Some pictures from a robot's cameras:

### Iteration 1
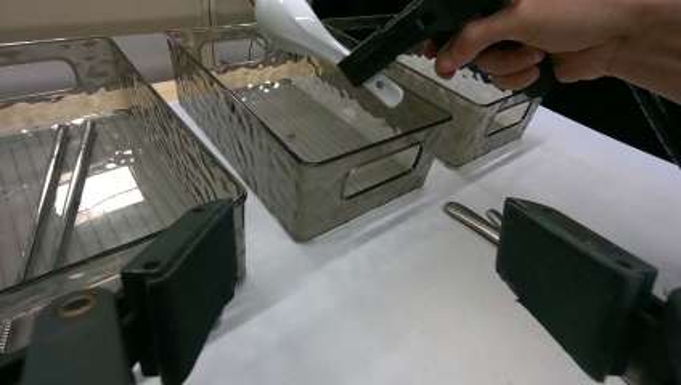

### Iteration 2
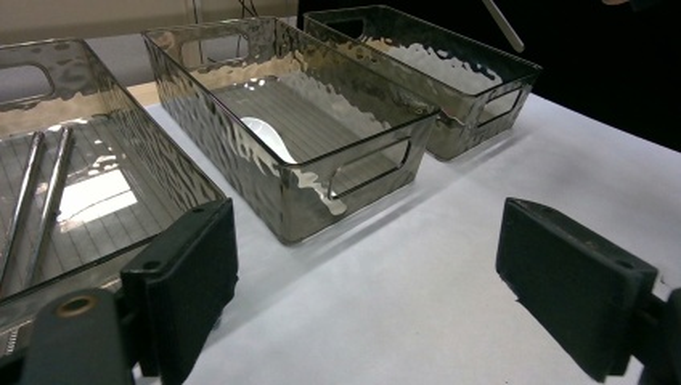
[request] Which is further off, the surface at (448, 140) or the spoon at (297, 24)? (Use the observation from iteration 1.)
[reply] surface at (448, 140)
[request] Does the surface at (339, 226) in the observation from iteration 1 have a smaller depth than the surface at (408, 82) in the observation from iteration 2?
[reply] yep
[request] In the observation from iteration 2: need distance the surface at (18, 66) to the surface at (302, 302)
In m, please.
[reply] 0.300
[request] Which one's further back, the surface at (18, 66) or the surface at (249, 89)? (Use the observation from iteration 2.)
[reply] surface at (249, 89)
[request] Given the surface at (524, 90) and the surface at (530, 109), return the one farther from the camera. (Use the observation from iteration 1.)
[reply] surface at (530, 109)
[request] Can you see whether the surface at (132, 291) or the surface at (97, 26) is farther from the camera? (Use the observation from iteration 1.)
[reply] surface at (97, 26)
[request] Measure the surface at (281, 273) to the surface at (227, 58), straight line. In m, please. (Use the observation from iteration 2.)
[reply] 0.293
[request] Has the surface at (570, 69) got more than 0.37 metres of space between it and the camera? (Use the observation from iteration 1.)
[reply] nope
